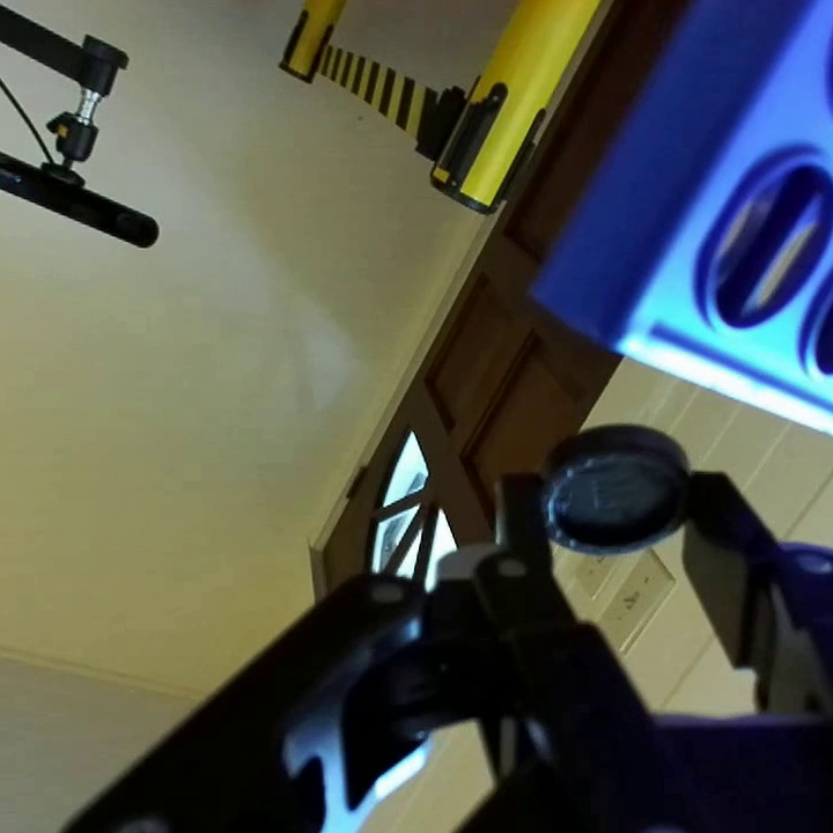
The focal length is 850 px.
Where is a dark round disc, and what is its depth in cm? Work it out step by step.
Pixel: (617, 466)
Edge pixels: (544, 490), (686, 490)
Apparent size = 686 - 544 = 142 px
Physical size: about 2.8 cm
Depth = focal length * physical size / apparent size = 850 * 2.8 / 142 = 16.8 cm
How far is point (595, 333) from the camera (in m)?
0.112
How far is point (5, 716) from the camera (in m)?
1.952
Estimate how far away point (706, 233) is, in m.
0.110
